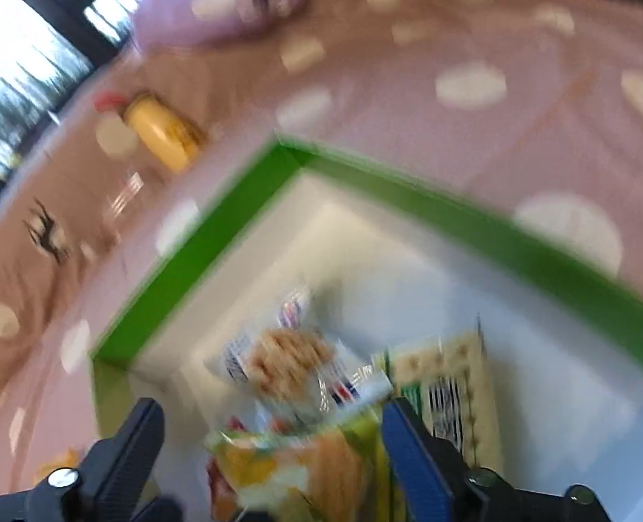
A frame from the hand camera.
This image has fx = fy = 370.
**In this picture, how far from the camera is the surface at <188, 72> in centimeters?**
47.6 cm.

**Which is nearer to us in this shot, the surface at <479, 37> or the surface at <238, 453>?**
The surface at <238, 453>.

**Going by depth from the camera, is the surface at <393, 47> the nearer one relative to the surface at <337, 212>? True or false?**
False.

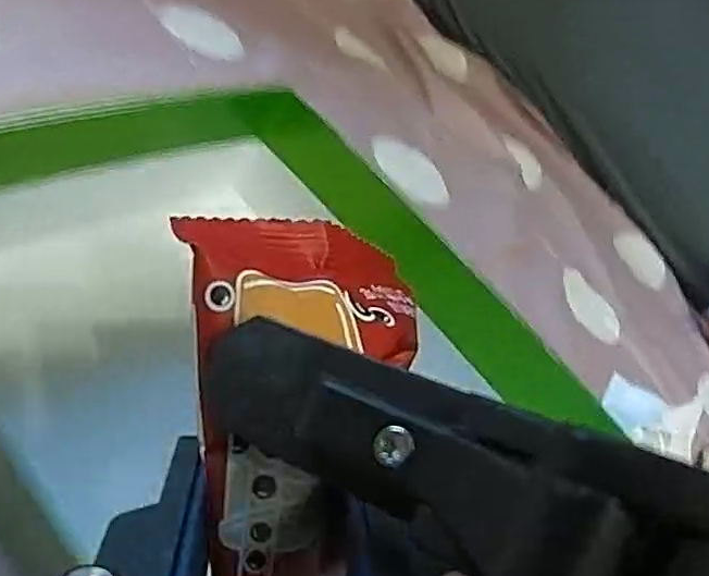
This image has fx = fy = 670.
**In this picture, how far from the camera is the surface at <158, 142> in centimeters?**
27.0 cm.

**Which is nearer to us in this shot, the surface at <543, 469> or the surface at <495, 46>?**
The surface at <543, 469>.

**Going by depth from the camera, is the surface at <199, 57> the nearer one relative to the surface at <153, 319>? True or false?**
False.

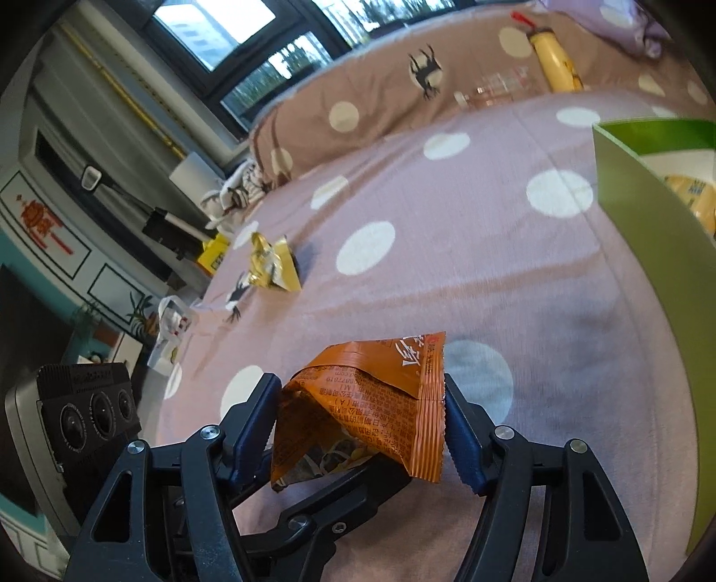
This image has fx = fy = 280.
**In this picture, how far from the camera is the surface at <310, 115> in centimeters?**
48.8 cm.

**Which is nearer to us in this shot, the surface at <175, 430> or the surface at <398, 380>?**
The surface at <398, 380>.

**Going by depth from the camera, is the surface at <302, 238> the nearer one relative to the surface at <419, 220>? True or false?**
False.

